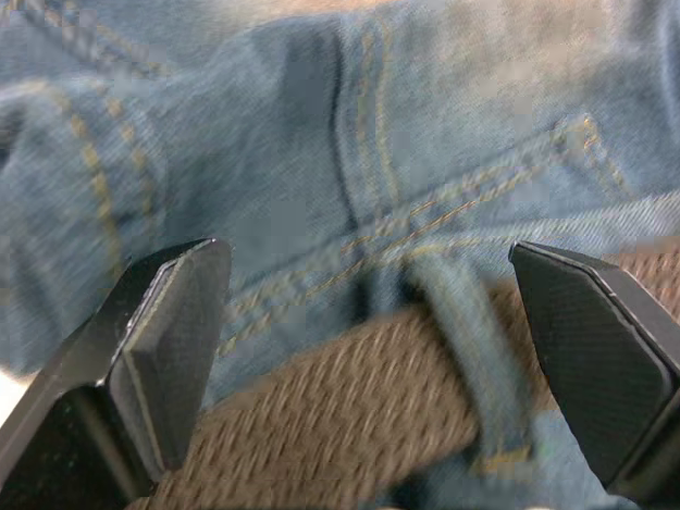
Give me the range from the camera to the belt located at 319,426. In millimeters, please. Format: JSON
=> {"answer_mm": 87}
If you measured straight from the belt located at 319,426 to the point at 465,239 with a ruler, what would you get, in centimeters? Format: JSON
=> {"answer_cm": 6.1}
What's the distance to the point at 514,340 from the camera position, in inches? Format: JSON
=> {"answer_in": 3.8}
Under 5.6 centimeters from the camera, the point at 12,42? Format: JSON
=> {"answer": false}
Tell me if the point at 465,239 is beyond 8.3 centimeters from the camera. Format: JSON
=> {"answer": true}
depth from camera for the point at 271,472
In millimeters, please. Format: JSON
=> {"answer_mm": 83}
